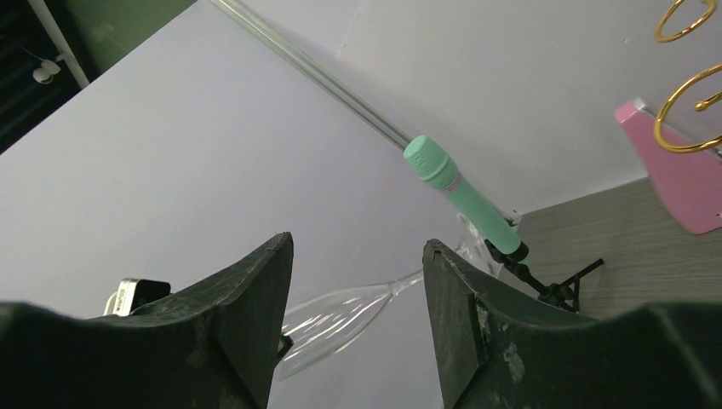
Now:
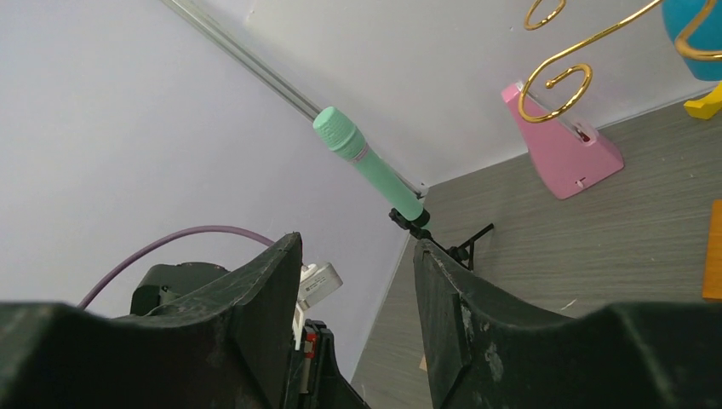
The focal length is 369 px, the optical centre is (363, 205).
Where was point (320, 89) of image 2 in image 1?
[407, 116]
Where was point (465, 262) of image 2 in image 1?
[569, 302]
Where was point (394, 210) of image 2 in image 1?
[487, 242]
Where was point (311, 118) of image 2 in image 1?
[400, 147]
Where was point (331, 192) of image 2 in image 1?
[417, 219]
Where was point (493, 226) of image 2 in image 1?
[603, 261]
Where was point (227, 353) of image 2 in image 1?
on the gripper
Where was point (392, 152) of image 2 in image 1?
[481, 177]
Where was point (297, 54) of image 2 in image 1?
[385, 82]
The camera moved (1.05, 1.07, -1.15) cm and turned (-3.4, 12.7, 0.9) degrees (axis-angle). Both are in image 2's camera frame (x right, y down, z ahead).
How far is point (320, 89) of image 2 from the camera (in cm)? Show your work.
Match in image 1: (407, 116)
Lens distortion: small
With the camera's turn undone = (407, 116) rotated by (3.4, -12.7, -0.9) degrees = (323, 92)
Shift in x = 323 - 320 = 3 px, too small to triangulate
Estimated depth ~ 86.5 cm
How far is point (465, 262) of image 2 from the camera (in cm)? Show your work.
Match in image 1: (569, 302)
Lens distortion: small
With the camera's turn undone = (569, 302) rotated by (3.4, -12.7, -0.9) degrees = (471, 269)
Shift in y = 269 - 262 = 7 px, too small to triangulate
Estimated depth ~ 65.1 cm
